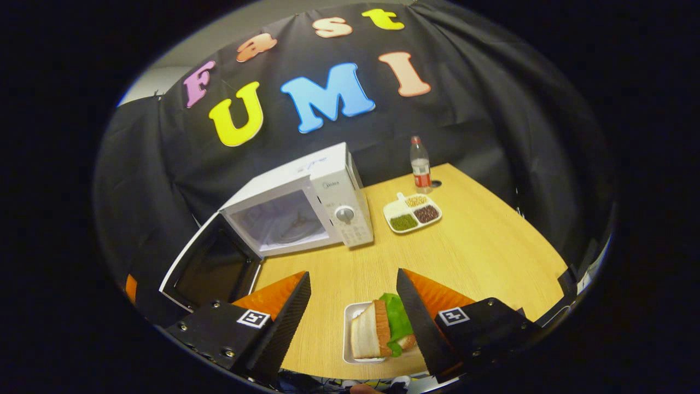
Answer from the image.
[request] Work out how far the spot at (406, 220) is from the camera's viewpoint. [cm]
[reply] 47.8 centimeters.
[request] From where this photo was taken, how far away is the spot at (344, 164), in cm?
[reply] 37.0 centimeters.
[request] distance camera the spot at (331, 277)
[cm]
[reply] 38.9 centimeters.
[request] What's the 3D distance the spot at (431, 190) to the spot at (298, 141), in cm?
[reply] 60.1 centimeters.
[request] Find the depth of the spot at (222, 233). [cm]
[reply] 38.8 centimeters.
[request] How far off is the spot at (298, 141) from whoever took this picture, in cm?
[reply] 71.6 centimeters.
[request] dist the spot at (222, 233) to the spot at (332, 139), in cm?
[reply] 59.4 centimeters.
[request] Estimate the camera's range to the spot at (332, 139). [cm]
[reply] 71.7 centimeters.
